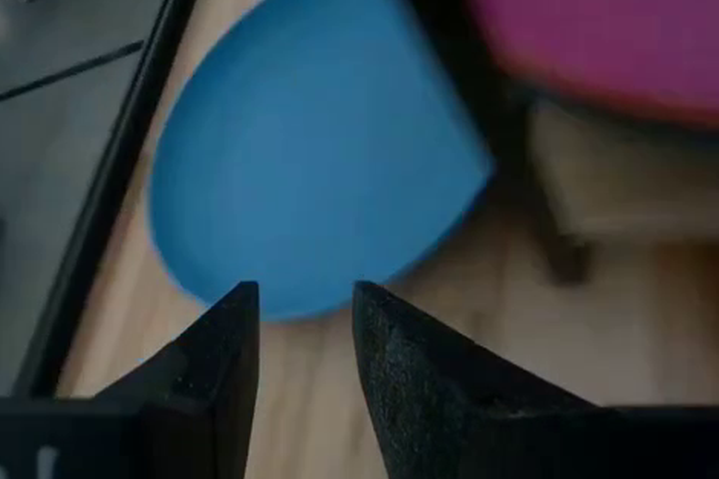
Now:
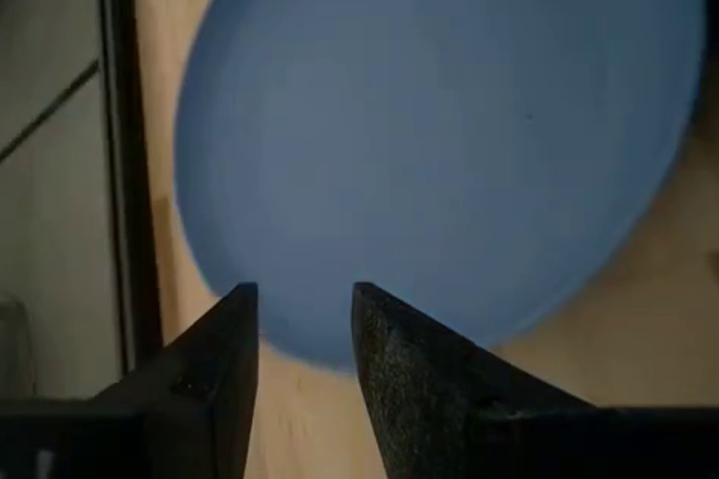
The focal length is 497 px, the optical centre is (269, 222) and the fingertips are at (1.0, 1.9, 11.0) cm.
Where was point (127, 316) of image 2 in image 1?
[76, 249]
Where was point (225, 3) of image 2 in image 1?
[244, 29]
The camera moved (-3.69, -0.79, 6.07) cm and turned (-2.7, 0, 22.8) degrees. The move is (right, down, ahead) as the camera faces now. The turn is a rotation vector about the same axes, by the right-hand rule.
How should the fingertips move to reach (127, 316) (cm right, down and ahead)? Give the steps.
In image 1: (76, 249)
Lens distortion: small
Corrected for the turn = (76, 249) rotated by (2.7, 0, -22.8) degrees = (98, 298)
Disparity in x = 98 - 127 = -29 px
Pixels from centre = 98 - 269 = -171 px
Depth = (focal length * move right - pixels from centre * move ahead) / disparity = (497 * (-3.69) - (-171) * 6.07) / (-29) = (-1833.93 - (-1037.97)) / (-29) = -795.96 / (-29) = 27.4 cm
Right of the camera = (x - centre x) * depth / focal length = (127 - 269) * 27.4 / 497 = -7.8 cm
Down from the camera = (y - centre y) * depth / focal length = (316 - 222) * 27.4 / 497 = 5.2 cm
Offset = (right, down, depth) - fingertips = (-7.8, 5.2, 27.4) - (1.0, 1.9, 11.0) = (-8.8, 3.3, 16.4) cm
Would closing now pinch that exact spot? no
